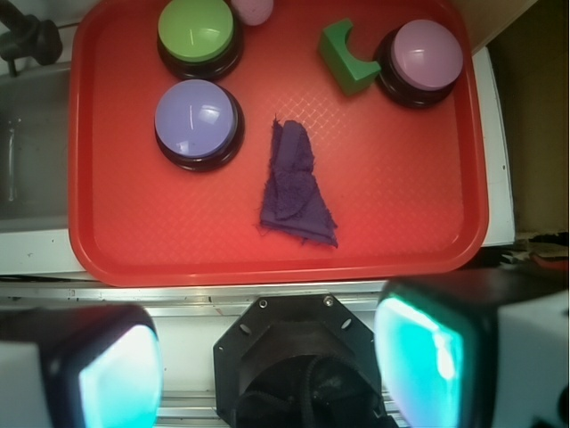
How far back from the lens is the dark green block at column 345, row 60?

Estimated at 260 mm.

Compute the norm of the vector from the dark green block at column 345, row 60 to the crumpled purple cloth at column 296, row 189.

About 125 mm, straight-line.

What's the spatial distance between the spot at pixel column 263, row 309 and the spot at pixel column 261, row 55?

approx 251 mm

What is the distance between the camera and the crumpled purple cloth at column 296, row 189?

Somewhere near 265 mm.

